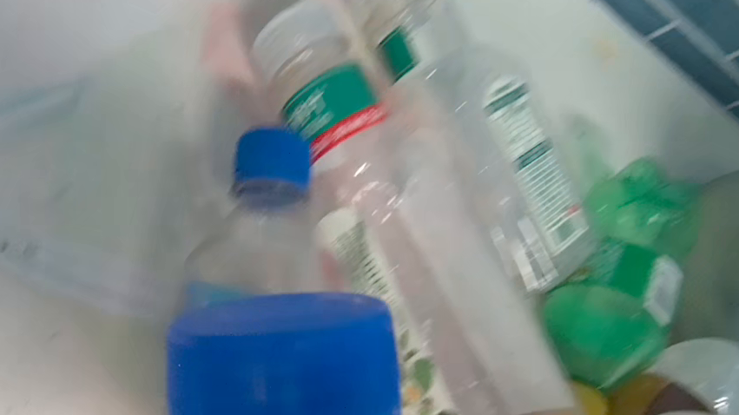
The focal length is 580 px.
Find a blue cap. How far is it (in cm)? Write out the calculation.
Position in the image: (273, 153)
Endpoints: (235, 153), (310, 160)
Apparent span = √((310 − 235)² + (160 − 153)²) = 75 px
Real span ≈ 3.0 cm
Depth = focal length × real span / apparent span = 580 × 3.0 / 75 = 23.2 cm
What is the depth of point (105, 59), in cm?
23.8
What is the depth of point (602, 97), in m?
0.413
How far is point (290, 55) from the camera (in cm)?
24.7
